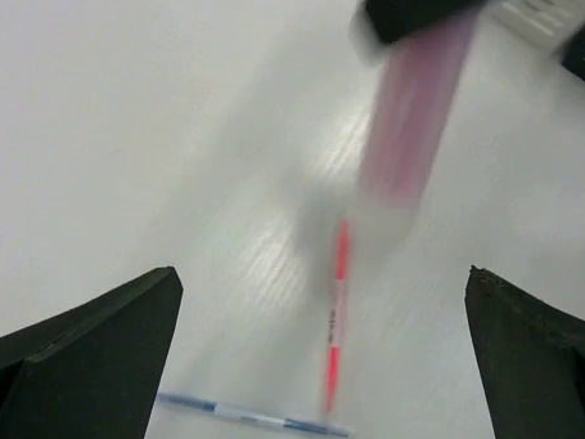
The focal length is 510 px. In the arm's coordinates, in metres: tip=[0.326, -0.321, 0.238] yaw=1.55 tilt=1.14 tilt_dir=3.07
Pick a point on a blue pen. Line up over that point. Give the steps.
Blue pen: pixel (252, 413)
Spot straight below the gripper: (298, 324)
Gap right in the image ≈ -0.031 m
Gap up in the image ≈ -0.061 m
Image right, in the arm's axes = (cos(yaw), sin(yaw)) = (cos(1.55), sin(1.55)) = (0.021, 1.000)
Image up, in the arm's axes = (-sin(yaw), cos(yaw)) = (-1.000, 0.021)
Move = gap right × image right + gap up × image up = -0.031 × (0.021, 1.000) + (-0.061) × (-1.000, 0.021) = (0.060, -0.032) m
Target = tip + move = (0.326, -0.321) + (0.060, -0.032) = (0.386, -0.353) m
Length of the move = √(0.060² + (-0.032)²) = 0.068 m
Already lined up (within 0.02 m)? 0.068 ≥ 0.02, so no
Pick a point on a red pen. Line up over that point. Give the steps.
Red pen: pixel (336, 319)
Spot straight below the gripper: (298, 324)
Gap right in the image ≈ 0.028 m
Gap up in the image ≈ 0.003 m
Image right, in the arm's axes = (cos(yaw), sin(yaw)) = (cos(1.55), sin(1.55)) = (0.021, 1.000)
Image up, in the arm's axes = (-sin(yaw), cos(yaw)) = (-1.000, 0.021)
Move = gap right × image right + gap up × image up = 0.028 × (0.021, 1.000) + 0.003 × (-1.000, 0.021) = (-0.002, 0.028) m
Target = tip + move = (0.326, -0.321) + (-0.002, 0.028) = (0.324, -0.293) m
Length of the move = √((-0.002)² + 0.028²) = 0.028 m
Already lined up (within 0.02 m)? 0.028 ≥ 0.02, so no
